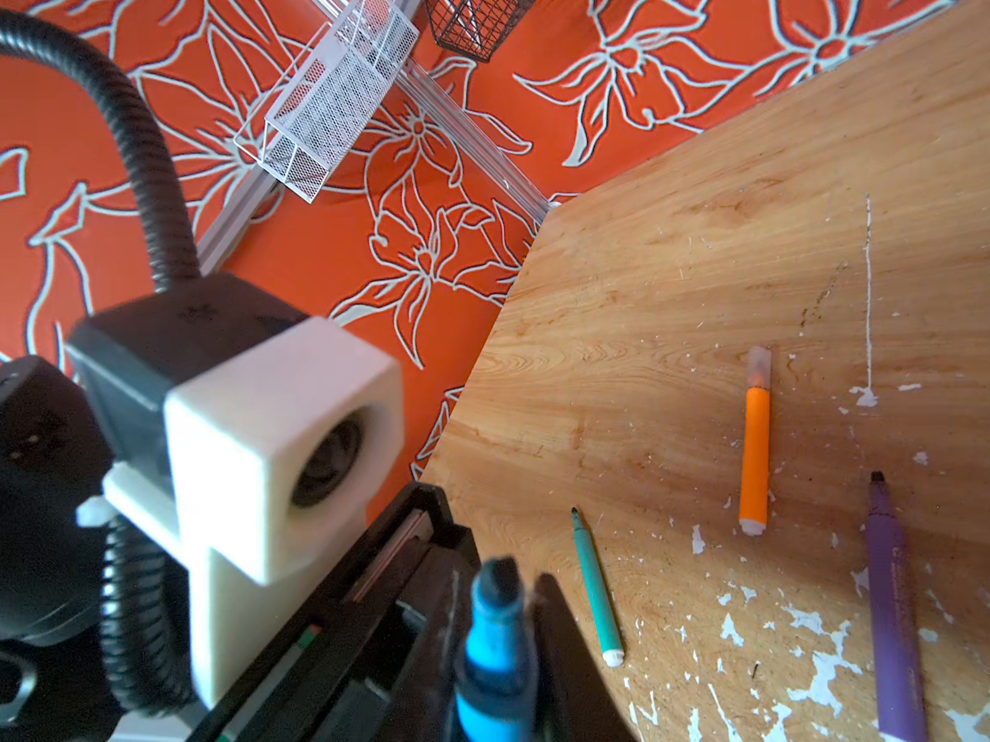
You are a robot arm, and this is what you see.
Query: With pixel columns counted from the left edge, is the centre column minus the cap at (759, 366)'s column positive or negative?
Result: negative
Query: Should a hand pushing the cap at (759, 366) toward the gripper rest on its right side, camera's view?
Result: yes
